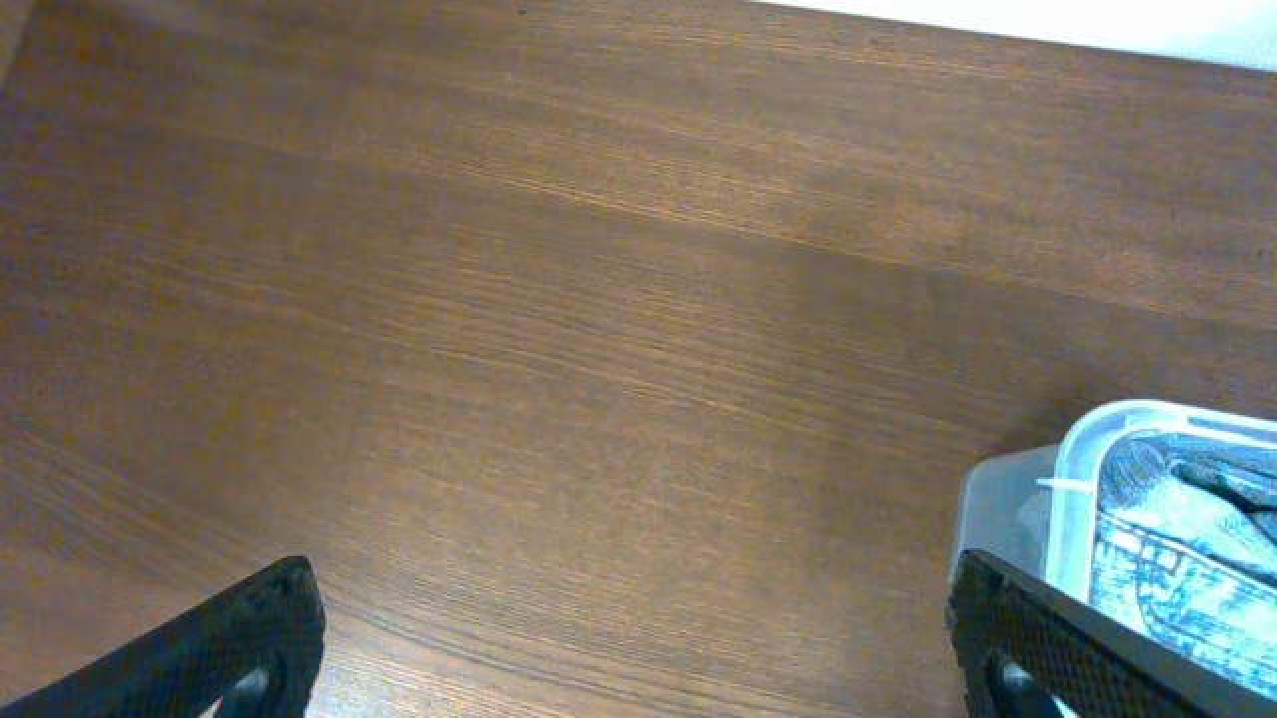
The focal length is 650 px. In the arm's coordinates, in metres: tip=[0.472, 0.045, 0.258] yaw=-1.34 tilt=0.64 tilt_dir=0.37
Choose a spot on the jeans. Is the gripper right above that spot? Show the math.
Jeans: at (1186, 549)
Spot straight below the gripper: (685, 506)
Error right in the image ≈ 0.175 m
Error up in the image ≈ -0.007 m
Image right, in the arm's axes = (cos(yaw), sin(yaw)) = (cos(-1.34), sin(-1.34)) = (0.229, -0.973)
Image up, in the arm's axes = (-sin(yaw), cos(yaw)) = (0.973, 0.229)
Move = error right · image right + error up · image up = 0.175 · (0.229, -0.973) + (-0.007) · (0.973, 0.229) = (0.033, -0.172) m
Target = tip + move = (0.472, 0.045) + (0.033, -0.172) = (0.505, -0.127) m
Distance to move = √(0.033² + (-0.172)²) = 0.175 m
Lined up (within 0.02 m)? 0.175 ≥ 0.02, so no
